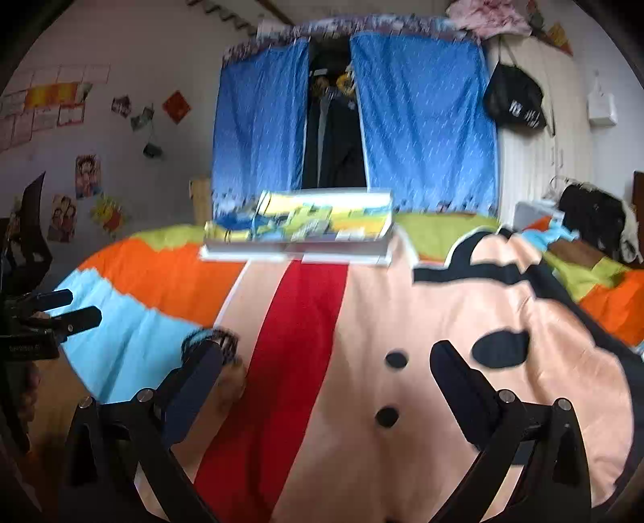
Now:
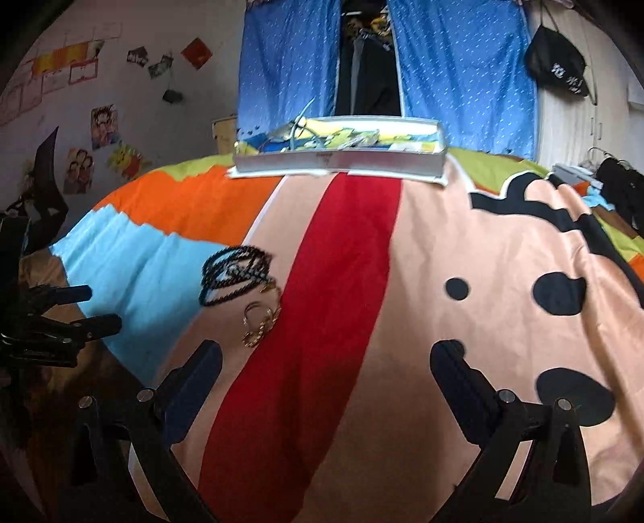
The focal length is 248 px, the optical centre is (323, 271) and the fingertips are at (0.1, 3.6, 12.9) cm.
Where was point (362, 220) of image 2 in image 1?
[312, 307]
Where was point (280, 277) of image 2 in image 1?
[245, 357]
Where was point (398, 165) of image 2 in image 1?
[345, 249]
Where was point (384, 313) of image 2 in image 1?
[328, 388]
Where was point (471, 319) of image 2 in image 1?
[408, 386]
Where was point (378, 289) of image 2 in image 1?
[321, 370]
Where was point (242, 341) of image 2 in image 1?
[215, 411]
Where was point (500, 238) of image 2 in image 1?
[441, 307]
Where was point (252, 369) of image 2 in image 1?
[223, 436]
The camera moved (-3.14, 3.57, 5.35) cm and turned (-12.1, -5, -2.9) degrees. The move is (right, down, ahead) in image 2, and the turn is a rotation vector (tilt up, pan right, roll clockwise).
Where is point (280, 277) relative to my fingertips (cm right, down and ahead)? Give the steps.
In image 1: (245, 357)
Lens distortion: too large to triangulate
Depth: about 27.7 cm
Right of the camera = (x - centre x) * depth / focal length = (280 - 323) * 27.7 / 248 = -4.8 cm
Down from the camera = (y - centre y) * depth / focal length = (277 - 271) * 27.7 / 248 = 0.7 cm
Offset = (right, down, depth) - fingertips = (-4.8, 0.7, 27.7) - (0.1, 3.6, 12.9) = (-4.9, -2.9, 14.8) cm
If I closed now, would that point be between the fingertips? no
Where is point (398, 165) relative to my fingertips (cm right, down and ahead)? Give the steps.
In image 1: (345, 249)
Lens distortion: too large to triangulate
Depth: about 29.7 cm
Right of the camera: about 9.9 cm
Down from the camera: about -14.1 cm
Offset = (right, down, depth) - fingertips = (9.9, -14.1, 29.7) - (0.1, 3.6, 12.9) = (9.8, -17.7, 16.8) cm
If I closed now, would that point be between the fingertips? no
